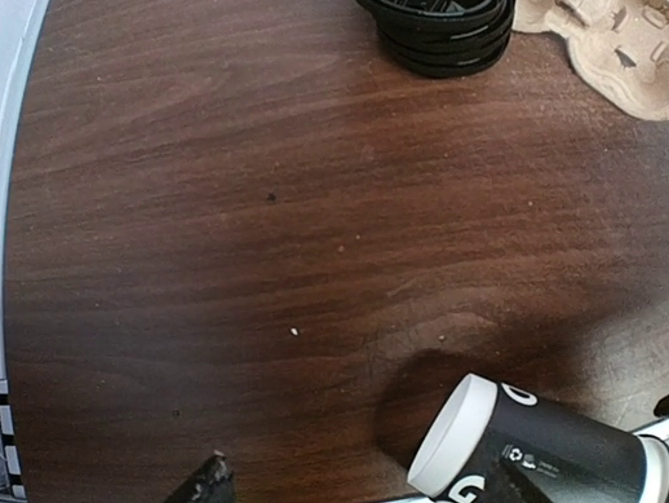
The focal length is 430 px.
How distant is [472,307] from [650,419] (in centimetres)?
14.9

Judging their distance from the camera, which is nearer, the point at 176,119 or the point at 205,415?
the point at 205,415

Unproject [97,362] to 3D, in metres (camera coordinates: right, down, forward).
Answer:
(-0.144, 0.066, 0.231)

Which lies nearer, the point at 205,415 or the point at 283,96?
the point at 205,415

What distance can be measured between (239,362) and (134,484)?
10.3 cm

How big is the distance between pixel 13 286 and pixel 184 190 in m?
0.142

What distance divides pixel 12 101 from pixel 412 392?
1.211 ft

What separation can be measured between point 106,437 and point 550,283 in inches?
11.10

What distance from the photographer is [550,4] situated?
0.841ft

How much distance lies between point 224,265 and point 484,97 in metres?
0.196

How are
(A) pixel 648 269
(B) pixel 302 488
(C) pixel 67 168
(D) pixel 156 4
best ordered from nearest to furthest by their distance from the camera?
1. (B) pixel 302 488
2. (A) pixel 648 269
3. (C) pixel 67 168
4. (D) pixel 156 4

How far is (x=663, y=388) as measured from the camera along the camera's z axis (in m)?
0.218

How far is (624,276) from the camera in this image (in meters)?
0.235

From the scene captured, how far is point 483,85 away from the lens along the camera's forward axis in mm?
266

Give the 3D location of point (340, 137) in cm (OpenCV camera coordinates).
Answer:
(0.3, -6.9, 25.8)

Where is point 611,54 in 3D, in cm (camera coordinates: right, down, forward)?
(21.1, -15.3, 26.5)

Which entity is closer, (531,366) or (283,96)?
(531,366)

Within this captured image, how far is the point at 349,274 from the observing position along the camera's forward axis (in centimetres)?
24.0

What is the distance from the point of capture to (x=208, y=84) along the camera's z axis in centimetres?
27.0

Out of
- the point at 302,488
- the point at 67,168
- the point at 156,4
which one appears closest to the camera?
the point at 302,488

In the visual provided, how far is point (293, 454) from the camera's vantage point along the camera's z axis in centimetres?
21.9

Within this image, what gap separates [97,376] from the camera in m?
0.229

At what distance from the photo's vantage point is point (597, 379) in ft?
0.728
